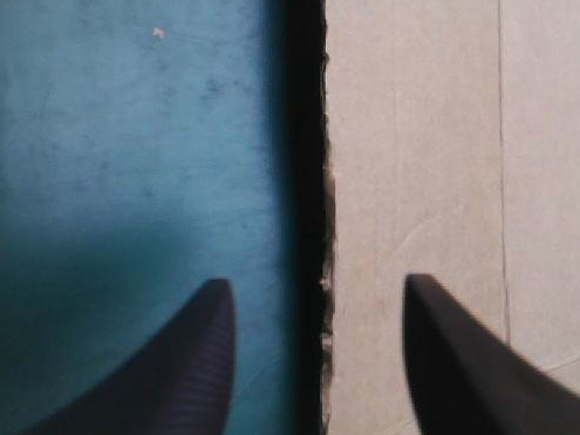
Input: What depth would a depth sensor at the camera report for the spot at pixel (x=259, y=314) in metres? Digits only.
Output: 0.19
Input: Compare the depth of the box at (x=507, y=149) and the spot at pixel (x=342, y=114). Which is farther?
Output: box at (x=507, y=149)
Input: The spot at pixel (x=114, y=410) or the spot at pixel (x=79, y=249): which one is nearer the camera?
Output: spot at pixel (x=114, y=410)
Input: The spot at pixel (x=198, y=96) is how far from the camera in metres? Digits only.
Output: 0.18
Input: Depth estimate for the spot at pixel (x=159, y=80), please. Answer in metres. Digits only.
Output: 0.17
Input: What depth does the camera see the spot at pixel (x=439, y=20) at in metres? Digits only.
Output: 0.23
